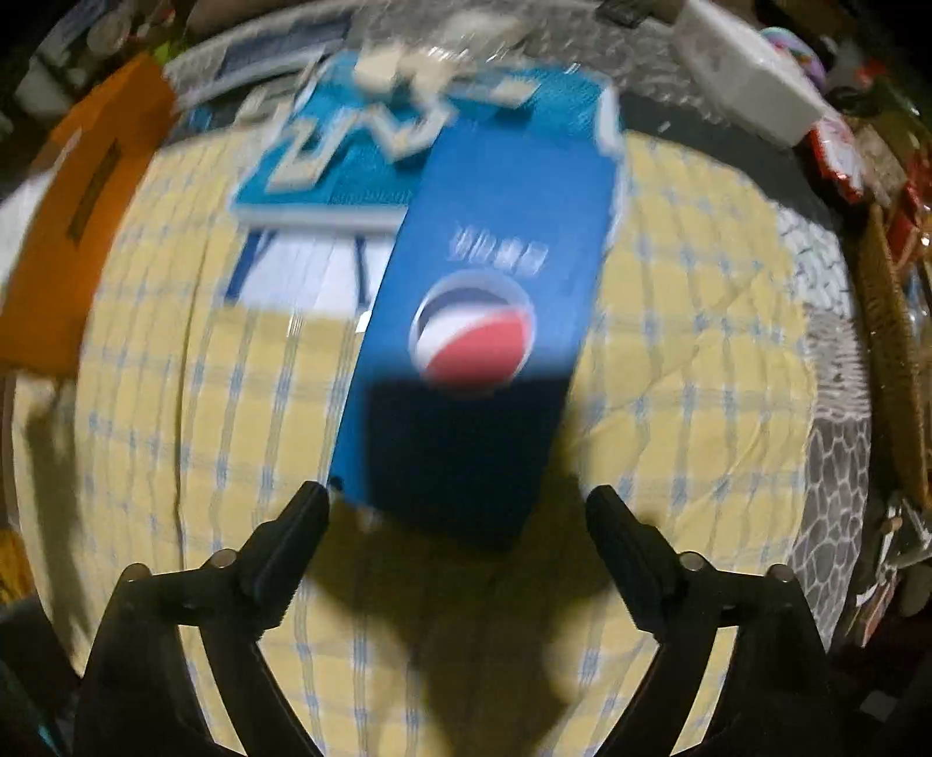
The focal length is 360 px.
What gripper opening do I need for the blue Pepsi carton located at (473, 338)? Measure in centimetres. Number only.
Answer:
7.4
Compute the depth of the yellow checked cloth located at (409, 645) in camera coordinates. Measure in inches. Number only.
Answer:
5.4
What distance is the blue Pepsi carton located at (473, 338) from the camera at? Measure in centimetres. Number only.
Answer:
12.2
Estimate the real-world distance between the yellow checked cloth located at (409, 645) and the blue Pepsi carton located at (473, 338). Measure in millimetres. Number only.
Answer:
143
